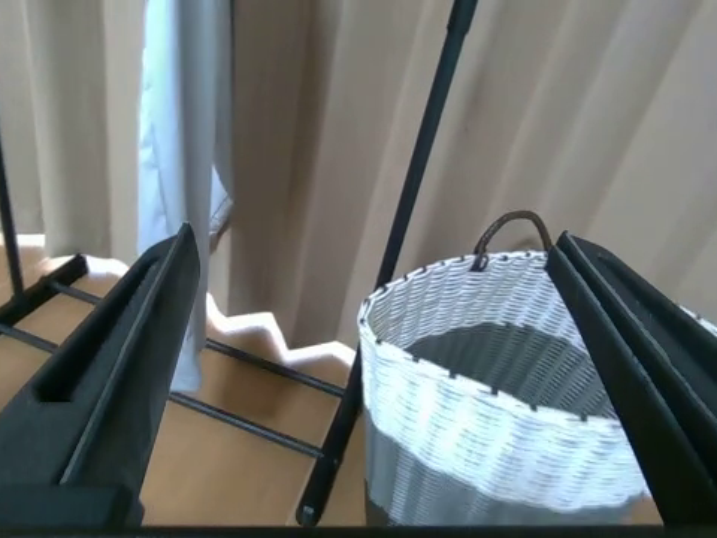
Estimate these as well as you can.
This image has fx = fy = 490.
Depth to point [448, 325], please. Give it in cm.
71.7 cm.

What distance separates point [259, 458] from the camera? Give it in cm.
80.2 cm.

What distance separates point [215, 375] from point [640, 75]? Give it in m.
0.854 m.

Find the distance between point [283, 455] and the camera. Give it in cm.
81.4 cm.

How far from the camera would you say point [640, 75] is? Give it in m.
0.704 m.

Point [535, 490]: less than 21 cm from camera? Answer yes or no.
No.

